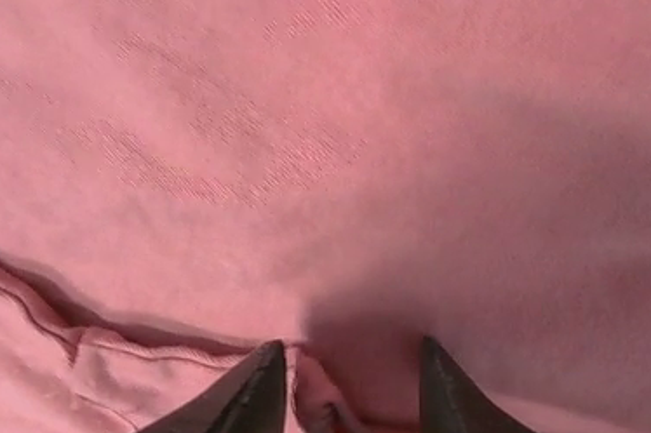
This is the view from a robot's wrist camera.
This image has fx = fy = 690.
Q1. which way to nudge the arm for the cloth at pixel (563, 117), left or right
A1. right

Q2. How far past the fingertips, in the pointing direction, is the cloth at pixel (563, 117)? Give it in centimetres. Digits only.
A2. 1.3

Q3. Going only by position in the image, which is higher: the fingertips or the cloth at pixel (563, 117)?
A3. the cloth at pixel (563, 117)

